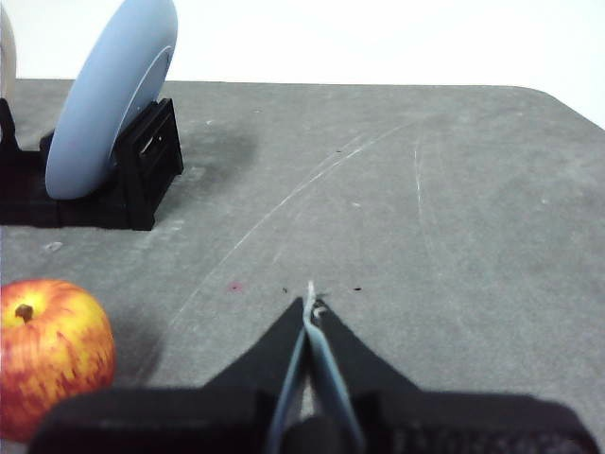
pixel column 505, row 431 depth estimate:
5.3 cm.
pixel column 221, row 120 farther than pixel column 581, row 172 by:
11.2 cm.
farther item, pixel column 12, row 309 vs pixel column 481, row 320:
Pixel column 481, row 320.
